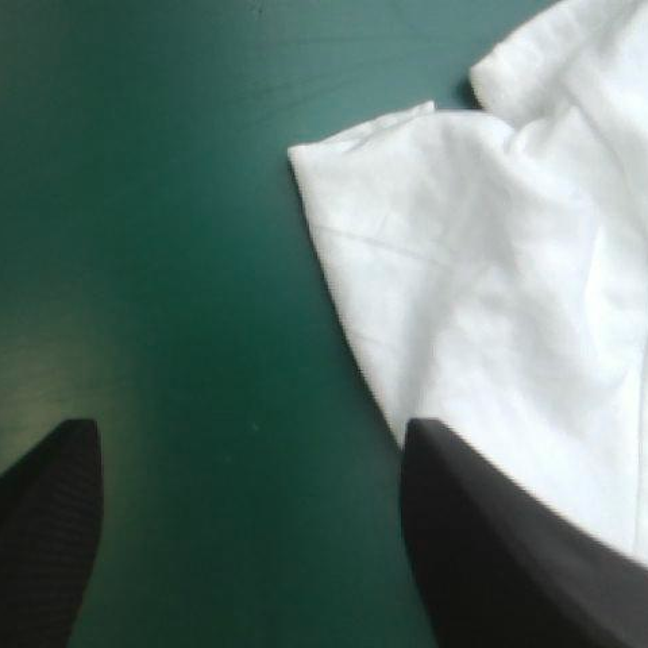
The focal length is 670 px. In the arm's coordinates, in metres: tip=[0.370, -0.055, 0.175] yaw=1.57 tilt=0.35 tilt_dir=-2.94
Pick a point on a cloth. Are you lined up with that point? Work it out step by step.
Cloth: pixel (502, 242)
Where the gripper would land: (277, 382)
Offset right in the picture ~ 0.070 m
Offset up in the picture ~ 0.043 m
Picture right, in the arm's axes = (cos(yaw), sin(yaw)) = (cos(1.57), sin(1.57)) = (0.001, 1.000)
Picture up, in the arm's axes = (-sin(yaw), cos(yaw)) = (-1.000, 0.001)
Move = offset right * picture right + offset up * picture up = 0.070 * (0.001, 1.000) + 0.043 * (-1.000, 0.001) = (-0.043, 0.070) m
New position = tip + move = (0.370, -0.055) + (-0.043, 0.070) = (0.327, 0.015) m
Distance to move = sqrt((-0.043)**2 + 0.070**2) = 0.082 m
Lined up (within 0.02 m)? 0.082 >= 0.02, so no
